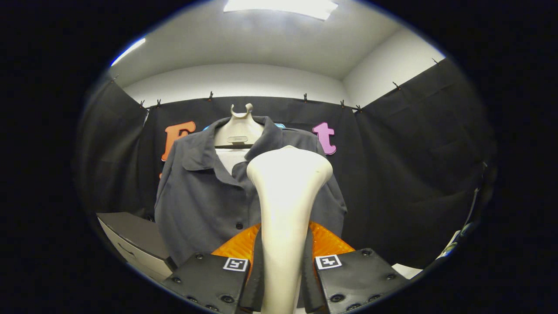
> The surface at (x=341, y=152) vs the shirt located at (x=200, y=192): is the first one nearer the camera? (Y/N)
N.
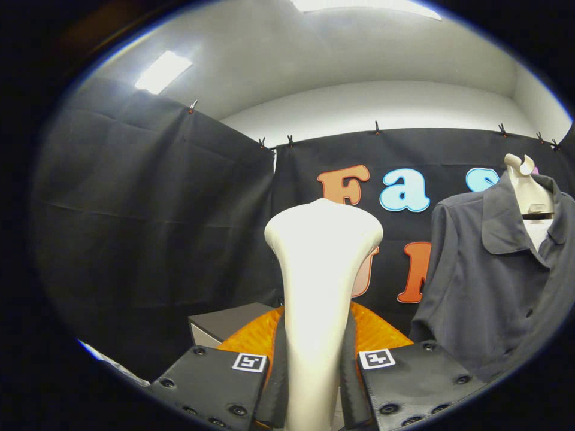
> The surface at (x=181, y=217) vs the cream plastic garment steamer located at (x=317, y=281): is the first one nearer the camera? (Y/N)
N.
